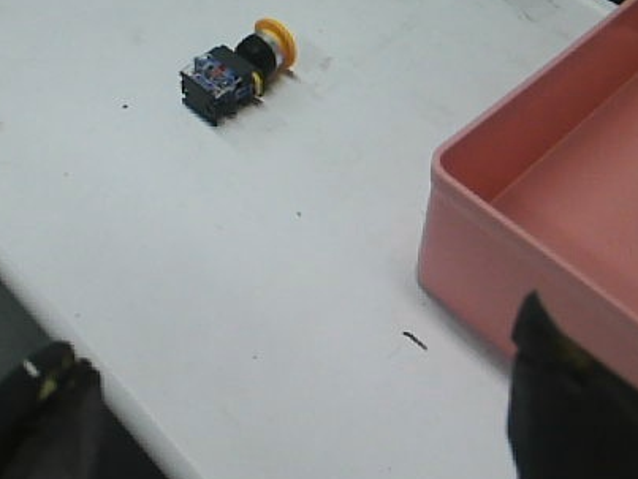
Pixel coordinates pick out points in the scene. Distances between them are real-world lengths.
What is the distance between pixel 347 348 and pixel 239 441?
7.6cm

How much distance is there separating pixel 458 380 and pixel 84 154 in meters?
0.259

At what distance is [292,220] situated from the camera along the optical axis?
1.536 feet

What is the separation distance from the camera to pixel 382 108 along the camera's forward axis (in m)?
0.528

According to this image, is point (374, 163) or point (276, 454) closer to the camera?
point (276, 454)

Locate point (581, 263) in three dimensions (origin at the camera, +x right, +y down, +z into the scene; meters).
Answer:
(0.152, 0.013, 0.465)

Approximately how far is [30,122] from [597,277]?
0.358m

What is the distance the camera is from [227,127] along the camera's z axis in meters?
0.504

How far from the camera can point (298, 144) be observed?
0.503m

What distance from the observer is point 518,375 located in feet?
0.374

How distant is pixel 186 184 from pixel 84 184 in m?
0.061

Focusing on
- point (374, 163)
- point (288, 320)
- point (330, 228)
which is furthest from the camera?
point (374, 163)

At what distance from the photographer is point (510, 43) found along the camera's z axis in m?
0.572

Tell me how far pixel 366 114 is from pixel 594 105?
152 millimetres

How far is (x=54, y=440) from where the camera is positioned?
0.324ft

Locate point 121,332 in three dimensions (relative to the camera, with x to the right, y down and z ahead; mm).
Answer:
(-106, 50, 417)

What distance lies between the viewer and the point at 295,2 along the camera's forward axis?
1.902 ft

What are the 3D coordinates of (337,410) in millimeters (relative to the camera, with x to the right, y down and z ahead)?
(9, 86, 405)

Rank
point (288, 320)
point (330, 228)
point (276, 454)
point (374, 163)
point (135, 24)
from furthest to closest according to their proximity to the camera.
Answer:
1. point (135, 24)
2. point (374, 163)
3. point (330, 228)
4. point (288, 320)
5. point (276, 454)

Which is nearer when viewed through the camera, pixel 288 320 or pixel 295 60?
pixel 288 320

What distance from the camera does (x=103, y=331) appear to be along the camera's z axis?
41.6 cm

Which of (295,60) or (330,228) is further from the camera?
(295,60)

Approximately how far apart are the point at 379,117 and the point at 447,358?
0.576 ft
